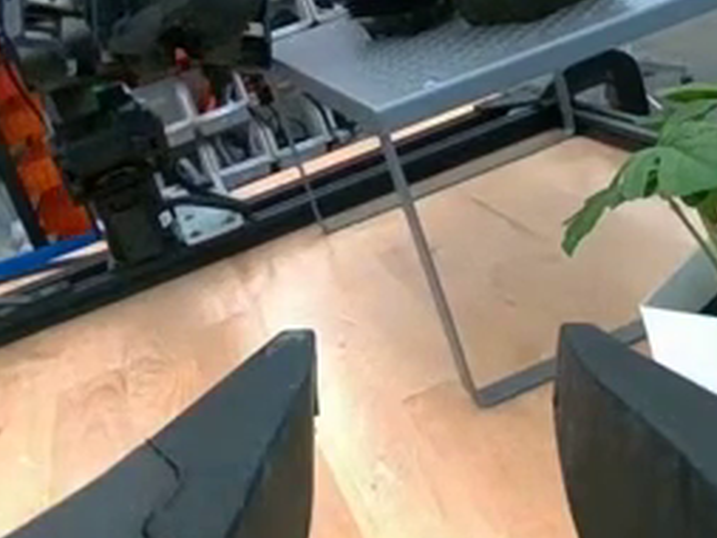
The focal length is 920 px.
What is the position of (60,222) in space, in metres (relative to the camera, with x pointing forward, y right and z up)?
(2.427, -0.802, 0.128)

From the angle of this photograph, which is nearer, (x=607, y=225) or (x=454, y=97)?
(x=454, y=97)

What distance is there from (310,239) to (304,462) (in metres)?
0.641

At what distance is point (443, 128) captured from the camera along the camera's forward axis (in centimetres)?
79.4

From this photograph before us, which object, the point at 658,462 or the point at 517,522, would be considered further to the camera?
the point at 517,522

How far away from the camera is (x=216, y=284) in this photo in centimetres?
70.2

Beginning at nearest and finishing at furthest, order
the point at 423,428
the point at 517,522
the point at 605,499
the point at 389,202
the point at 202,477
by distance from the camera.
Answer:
the point at 202,477, the point at 605,499, the point at 517,522, the point at 423,428, the point at 389,202

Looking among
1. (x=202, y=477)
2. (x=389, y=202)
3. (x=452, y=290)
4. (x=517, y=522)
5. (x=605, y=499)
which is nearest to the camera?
(x=202, y=477)

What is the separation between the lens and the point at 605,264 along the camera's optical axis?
0.531 meters

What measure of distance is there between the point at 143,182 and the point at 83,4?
21.6 centimetres

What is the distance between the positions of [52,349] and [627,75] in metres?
0.524

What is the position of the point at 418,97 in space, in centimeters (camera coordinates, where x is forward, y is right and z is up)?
(39.4, 2.5, 7.5)

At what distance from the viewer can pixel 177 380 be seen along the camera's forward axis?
56.9 cm

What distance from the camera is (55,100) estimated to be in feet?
2.102

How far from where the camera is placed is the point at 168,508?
0.210ft

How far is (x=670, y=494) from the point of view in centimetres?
7.7

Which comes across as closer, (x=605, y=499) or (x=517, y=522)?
(x=605, y=499)

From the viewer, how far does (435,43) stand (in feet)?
1.550

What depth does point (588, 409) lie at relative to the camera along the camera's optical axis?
0.093 metres

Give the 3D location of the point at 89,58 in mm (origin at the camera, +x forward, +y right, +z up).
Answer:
(541, -164, 128)

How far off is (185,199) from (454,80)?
42.9 centimetres

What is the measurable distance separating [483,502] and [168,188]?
0.484 m

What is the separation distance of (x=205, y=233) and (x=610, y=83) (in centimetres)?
36.6
